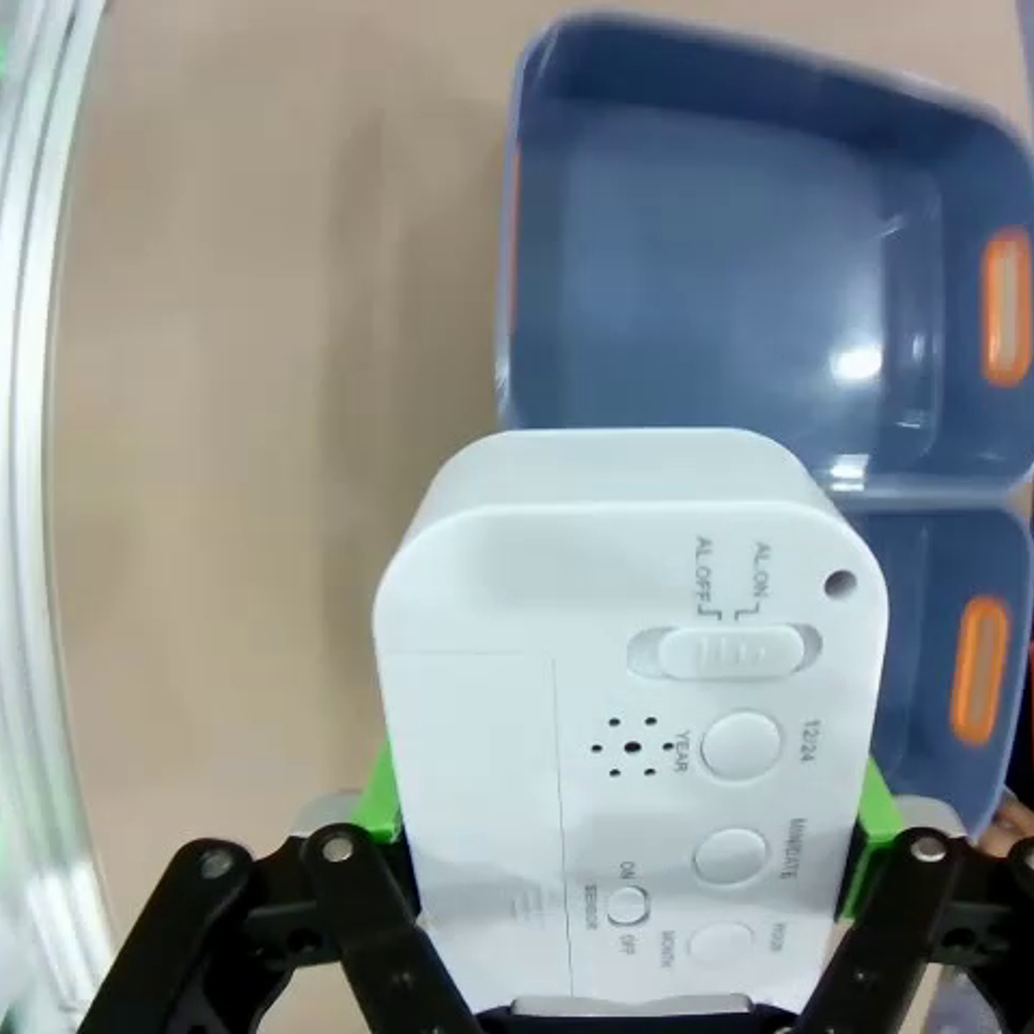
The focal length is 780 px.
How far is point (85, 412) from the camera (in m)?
0.335
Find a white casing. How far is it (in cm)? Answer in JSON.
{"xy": [595, 593], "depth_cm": 9.2}
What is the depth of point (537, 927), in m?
0.107
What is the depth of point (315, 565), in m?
0.373
